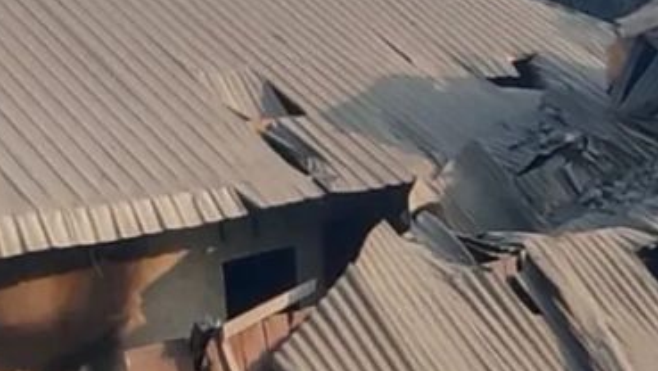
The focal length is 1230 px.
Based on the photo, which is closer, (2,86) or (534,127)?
(2,86)

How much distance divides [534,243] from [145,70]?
4.43 metres

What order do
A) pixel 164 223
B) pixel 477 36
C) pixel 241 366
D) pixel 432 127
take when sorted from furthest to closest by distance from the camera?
1. pixel 477 36
2. pixel 432 127
3. pixel 164 223
4. pixel 241 366

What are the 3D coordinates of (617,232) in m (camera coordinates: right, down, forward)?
(2.07, 0.34, 8.69)

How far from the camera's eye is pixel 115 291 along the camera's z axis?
9474 mm

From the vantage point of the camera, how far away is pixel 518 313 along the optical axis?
7.62 meters

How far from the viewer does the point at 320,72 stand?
39.3 ft

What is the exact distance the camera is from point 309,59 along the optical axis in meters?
12.2

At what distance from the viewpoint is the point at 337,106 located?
11.4 meters

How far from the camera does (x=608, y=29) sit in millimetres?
17000

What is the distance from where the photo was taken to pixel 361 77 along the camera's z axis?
1218 cm

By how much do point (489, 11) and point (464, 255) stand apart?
26.6ft

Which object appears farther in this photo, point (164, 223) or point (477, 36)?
point (477, 36)

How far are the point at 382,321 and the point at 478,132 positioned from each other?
505cm

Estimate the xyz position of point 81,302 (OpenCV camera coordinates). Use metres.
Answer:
(-1.84, 0.87, 9.26)

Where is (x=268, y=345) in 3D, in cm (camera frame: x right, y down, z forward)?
(-33, 88, 680)

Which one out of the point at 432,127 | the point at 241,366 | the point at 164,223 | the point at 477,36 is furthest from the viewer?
the point at 477,36

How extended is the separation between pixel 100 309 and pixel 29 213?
119cm

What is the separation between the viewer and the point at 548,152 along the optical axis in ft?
38.4

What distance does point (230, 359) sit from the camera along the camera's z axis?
6.57 metres

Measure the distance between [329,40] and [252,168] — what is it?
3.33 metres

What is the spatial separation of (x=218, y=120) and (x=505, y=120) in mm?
3292

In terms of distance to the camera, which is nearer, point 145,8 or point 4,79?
point 4,79
